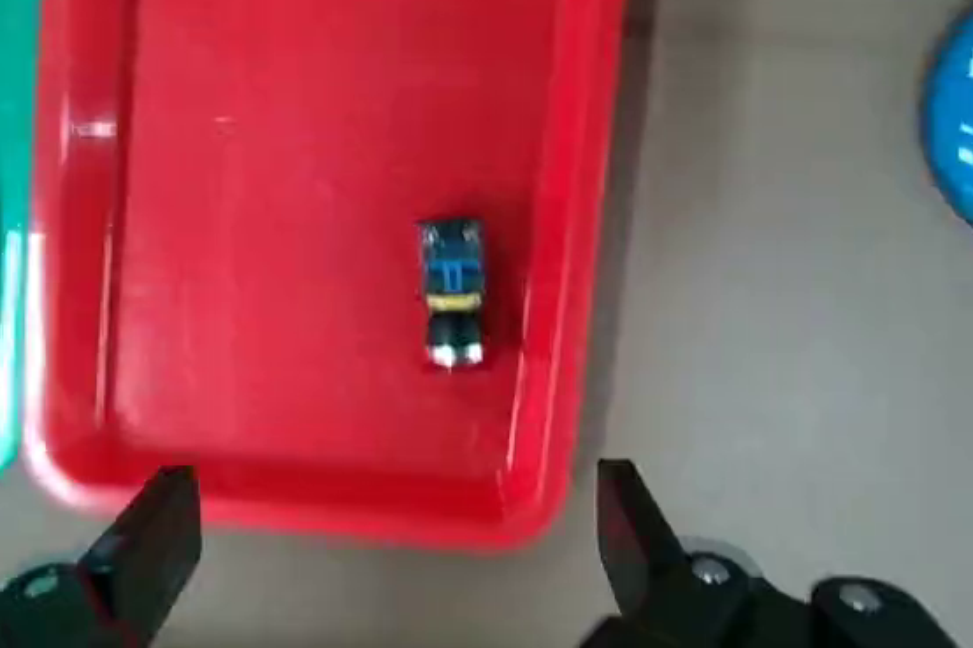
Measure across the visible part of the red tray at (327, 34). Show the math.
Actual span ~ 26.2 cm
Edge pixels: (37, 150), (600, 202)
Span in the image = sqrt((600 - 37)**2 + (202 - 150)**2) = 565 px
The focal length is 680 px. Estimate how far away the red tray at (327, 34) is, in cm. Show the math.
Distance = focal length * actual span / span in the image = 680 * 26.2 / 565 = 31.5 cm
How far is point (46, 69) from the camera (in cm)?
31.0
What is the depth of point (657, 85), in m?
0.340
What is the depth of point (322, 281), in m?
0.346
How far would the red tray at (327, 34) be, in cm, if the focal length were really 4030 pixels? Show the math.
Distance = focal length * actual span / span in the image = 4030 * 26.2 / 565 = 186.9 cm
